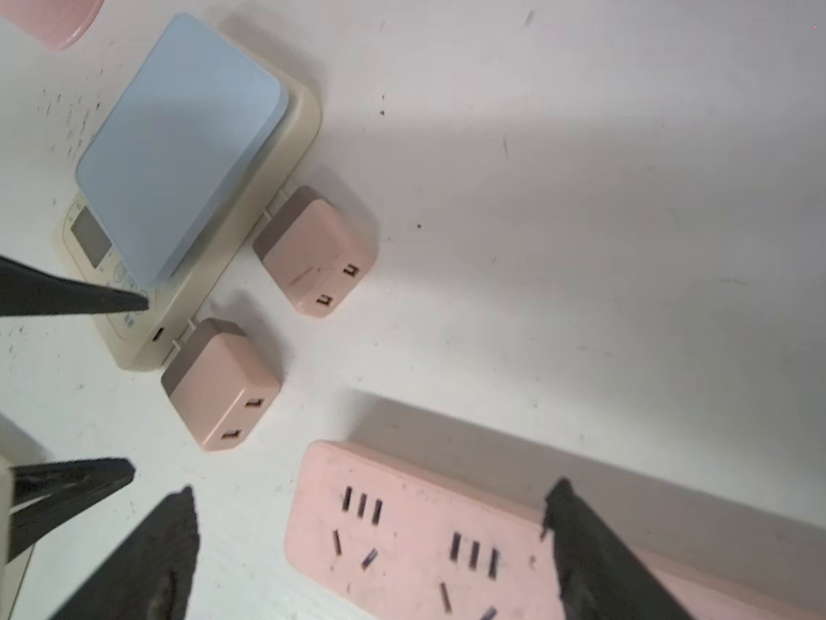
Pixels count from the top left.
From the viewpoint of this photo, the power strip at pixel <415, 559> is 16 cm away.
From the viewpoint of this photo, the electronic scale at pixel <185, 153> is 27 cm away.
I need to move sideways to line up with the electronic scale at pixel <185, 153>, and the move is 10 cm to the left.
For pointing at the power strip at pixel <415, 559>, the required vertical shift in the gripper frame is down.
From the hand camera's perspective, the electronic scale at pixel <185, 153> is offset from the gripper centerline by 1 cm up.
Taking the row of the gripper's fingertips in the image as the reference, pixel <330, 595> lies below it.
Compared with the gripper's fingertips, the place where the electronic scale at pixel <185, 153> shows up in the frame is higher.
